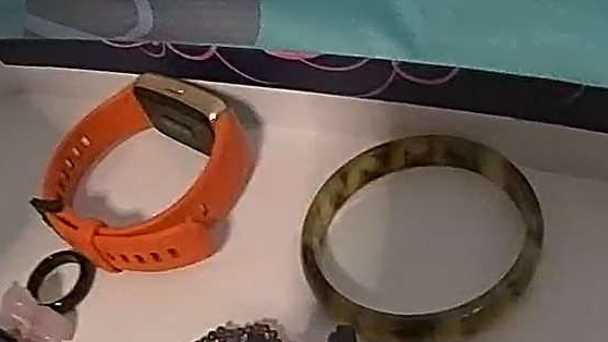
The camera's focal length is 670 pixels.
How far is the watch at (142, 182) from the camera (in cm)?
20.0
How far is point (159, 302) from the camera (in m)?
0.18
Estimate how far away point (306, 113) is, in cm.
20.0
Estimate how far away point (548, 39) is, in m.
0.21
